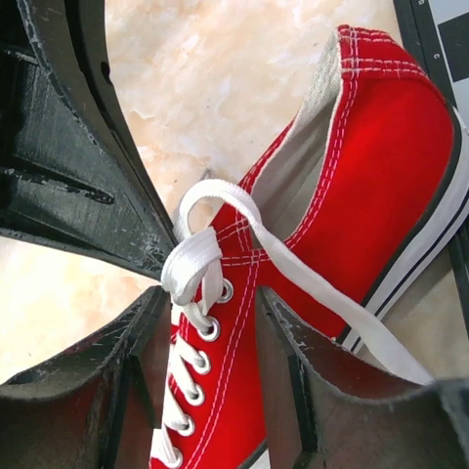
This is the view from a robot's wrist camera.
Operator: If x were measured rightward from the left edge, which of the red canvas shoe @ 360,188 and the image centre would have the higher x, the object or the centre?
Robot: the object
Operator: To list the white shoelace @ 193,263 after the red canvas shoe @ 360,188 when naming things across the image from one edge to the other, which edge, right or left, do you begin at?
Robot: right
